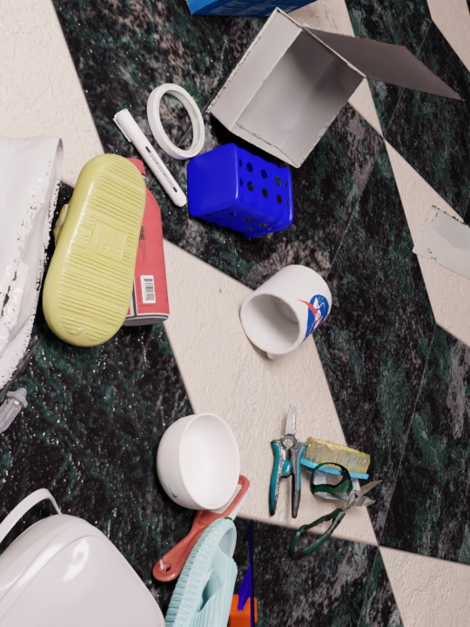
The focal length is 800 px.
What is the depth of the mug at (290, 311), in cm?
106.4
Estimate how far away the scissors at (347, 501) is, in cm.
110.2
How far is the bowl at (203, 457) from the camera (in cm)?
88.7
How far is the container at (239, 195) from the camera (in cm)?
101.7
